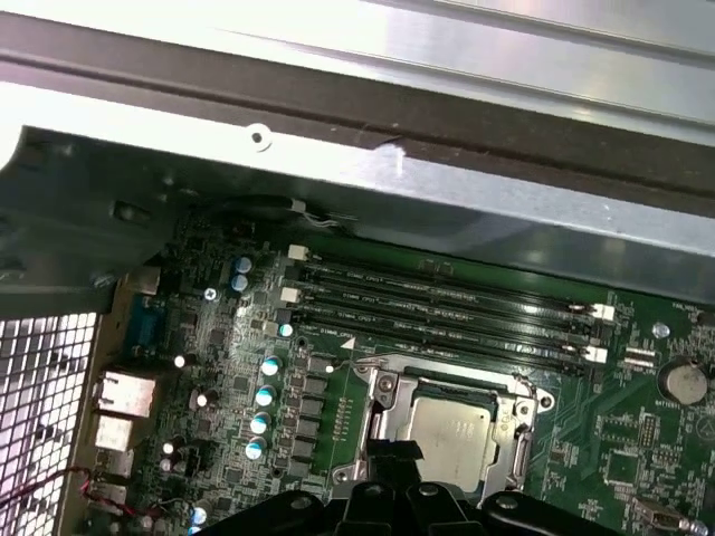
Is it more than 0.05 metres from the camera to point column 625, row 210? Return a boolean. True
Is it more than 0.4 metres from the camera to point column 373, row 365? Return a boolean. False
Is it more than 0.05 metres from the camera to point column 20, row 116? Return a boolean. True
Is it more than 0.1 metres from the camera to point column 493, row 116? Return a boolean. False
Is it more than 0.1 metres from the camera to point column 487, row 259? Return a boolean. True
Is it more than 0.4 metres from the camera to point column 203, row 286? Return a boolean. False
